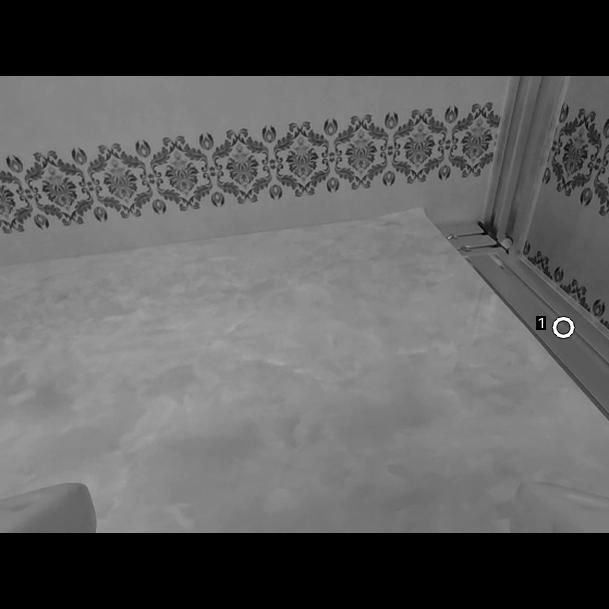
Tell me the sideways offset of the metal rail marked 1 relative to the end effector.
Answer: From here, 19.6 cm to the right.
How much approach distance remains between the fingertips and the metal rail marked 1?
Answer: Around 22.1 cm to go.
